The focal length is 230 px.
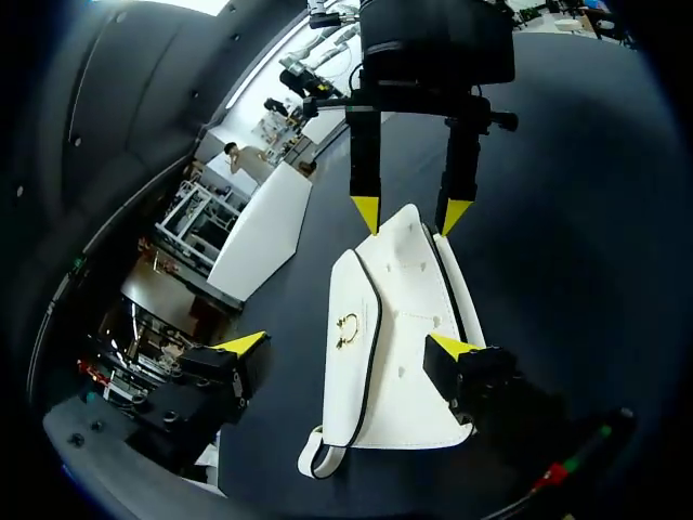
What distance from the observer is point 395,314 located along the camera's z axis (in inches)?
6.50

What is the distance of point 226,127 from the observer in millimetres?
4666

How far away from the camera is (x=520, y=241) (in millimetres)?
166

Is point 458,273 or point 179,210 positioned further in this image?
point 179,210

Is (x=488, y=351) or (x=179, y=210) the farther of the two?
(x=179, y=210)

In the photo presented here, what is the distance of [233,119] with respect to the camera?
178.92 inches

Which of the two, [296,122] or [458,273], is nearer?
[458,273]

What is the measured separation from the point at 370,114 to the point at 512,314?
0.600ft

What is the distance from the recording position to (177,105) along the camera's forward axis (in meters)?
2.793

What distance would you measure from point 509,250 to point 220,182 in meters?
5.054

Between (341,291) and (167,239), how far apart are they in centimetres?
365.4

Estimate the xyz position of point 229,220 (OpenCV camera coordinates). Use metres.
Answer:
(-2.250, -0.720, 3.962)

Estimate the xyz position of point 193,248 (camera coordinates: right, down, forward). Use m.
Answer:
(-2.336, -0.143, 2.943)

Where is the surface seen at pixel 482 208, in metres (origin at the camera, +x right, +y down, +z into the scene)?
(0.151, -0.055, 0.218)

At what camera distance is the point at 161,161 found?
342.2cm

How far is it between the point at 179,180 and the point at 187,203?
1.151 metres

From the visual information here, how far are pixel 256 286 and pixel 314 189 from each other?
384mm

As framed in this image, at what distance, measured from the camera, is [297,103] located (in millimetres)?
4381

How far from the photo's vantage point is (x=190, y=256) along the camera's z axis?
114.82 inches

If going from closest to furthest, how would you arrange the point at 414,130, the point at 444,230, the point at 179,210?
1. the point at 444,230
2. the point at 414,130
3. the point at 179,210

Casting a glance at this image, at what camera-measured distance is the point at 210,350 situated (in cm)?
7.5

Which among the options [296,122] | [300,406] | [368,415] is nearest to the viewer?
[368,415]

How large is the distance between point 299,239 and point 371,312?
1.471 feet
